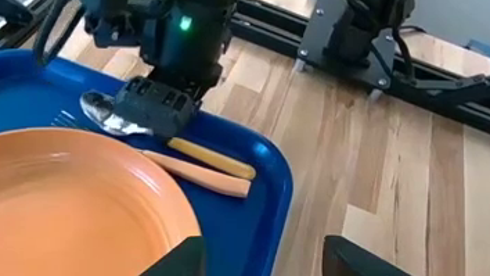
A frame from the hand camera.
To push the tan handle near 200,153 toward the gripper, which side of it should your hand go on, left or right, as seen from the camera?
1. right
2. left
Answer:
2.
Suppose you trimmed away the right half of the picture. Would most of the plate near 39,215 remain?
1. no
2. yes
Answer:
2.
Does hugging the right side of the frame give less or more clearance from the plate near 39,215 than hugging the left side?
1. more
2. less
Answer:
1.
